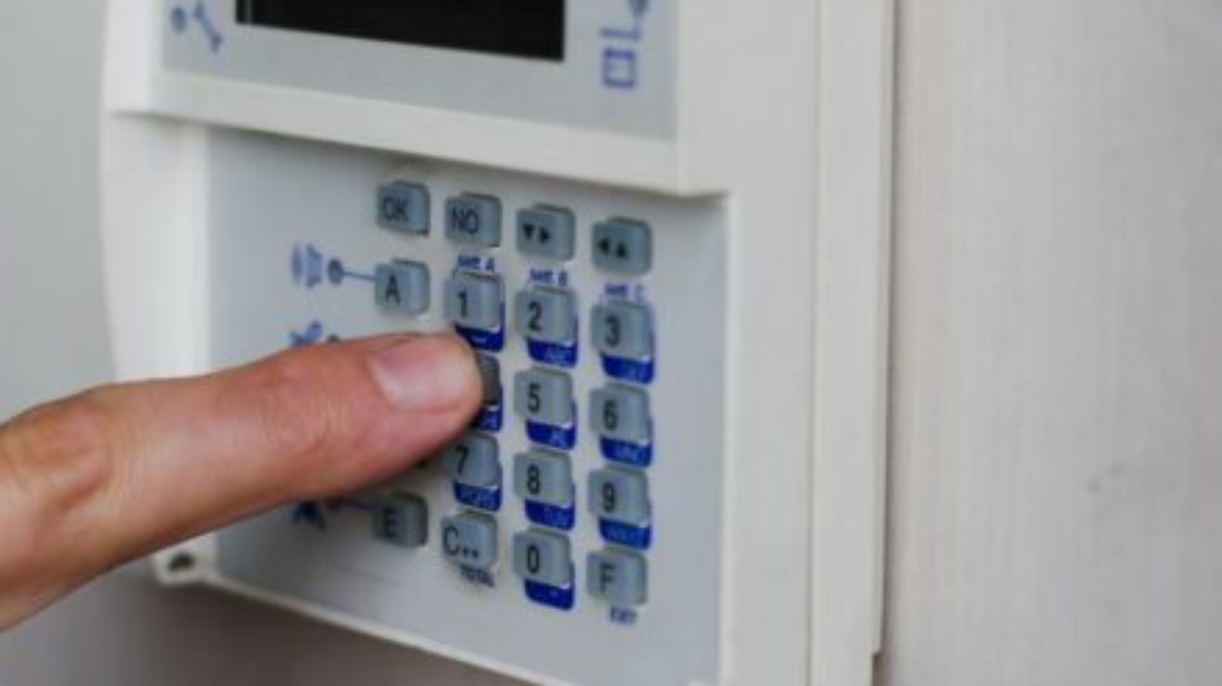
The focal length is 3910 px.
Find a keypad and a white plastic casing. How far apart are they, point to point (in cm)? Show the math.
Keypad: at (545, 390), depth ≈ 51.1 cm
White plastic casing: at (704, 162), depth ≈ 47.9 cm
Offset across the image ≈ 3.5 cm
Depth offset = 51.1 − 47.9 = 3.2 cm
Straight-line distance = √(offset across the image² + depth offset²) = √(3.5² + 3.2²) = 4.7 cm
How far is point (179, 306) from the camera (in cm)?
57.0
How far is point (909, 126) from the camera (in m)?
0.50
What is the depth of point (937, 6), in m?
0.49
